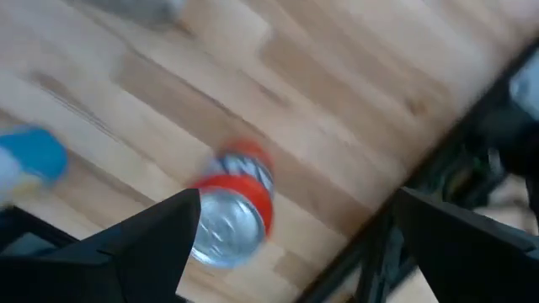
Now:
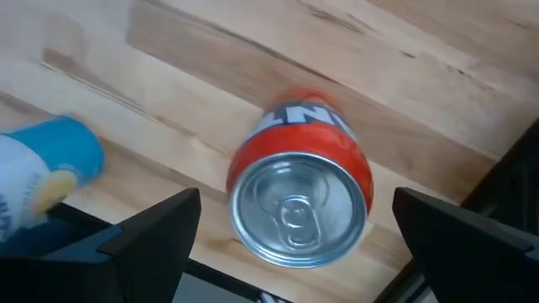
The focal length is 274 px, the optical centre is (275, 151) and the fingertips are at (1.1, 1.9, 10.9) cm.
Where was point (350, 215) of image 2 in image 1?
[255, 233]
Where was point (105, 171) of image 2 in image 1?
[62, 178]
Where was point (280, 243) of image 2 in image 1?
[207, 248]
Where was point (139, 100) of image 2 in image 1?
[109, 124]
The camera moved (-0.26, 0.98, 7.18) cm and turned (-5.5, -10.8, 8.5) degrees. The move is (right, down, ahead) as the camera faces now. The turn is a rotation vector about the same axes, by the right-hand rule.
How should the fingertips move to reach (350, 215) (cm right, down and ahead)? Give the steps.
Match in image 1: (255, 233)
Lens distortion: small
Without the rotation = (255, 233) rotated by (5.5, 10.8, -8.5) degrees = (317, 204)
Shift in x = 317 - 350 = -33 px
Pixels from centre = 317 - 275 = 42 px
Depth = (focal length × move right - pixels from centre × move ahead) / shift = (274 × (-0.26) - 42 × 7.18) / (-33) = (-71.24 - 301.56) / (-33) = -372.8 / (-33) = 11.3 cm
Right of the camera = (x - centre x) × depth / focal length = (350 - 275) × 11.3 / 274 = 3.1 cm
Down from the camera = (y - centre y) × depth / focal length = (215 - 151) × 11.3 / 274 = 2.6 cm
Offset = (right, down, depth) - fingertips = (3.1, 2.6, 11.3) - (1.1, 1.9, 10.9) = (2.0, 0.7, 0.4) cm
Would the fingertips close on that exact spot? maybe
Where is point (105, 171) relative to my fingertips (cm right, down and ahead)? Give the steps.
Match in image 1: (62, 178)
Lens distortion: small
Without the rotation = (62, 178) rotated by (5.5, 10.8, -8.5) degrees = (140, 174)
Shift in x = 140 - 105 = 35 px
Pixels from centre = 140 - 275 = -135 px
Depth = (focal length × move right - pixels from centre × move ahead) / shift = (274 × (-0.26) - (-135) × 7.18) / 35 = (-71.24 - (-969.3)) / 35 = 898.06 / 35 = 25.7 cm
Right of the camera ≈ -16.1 cm
Down from the camera ≈ 1.9 cm
Offset = (right, down, depth) - fingertips = (-16.1, 1.9, 25.7) - (1.1, 1.9, 10.9) = (-17.2, 0.0, 14.8) cm
Would the fingertips close on that exact spot? no
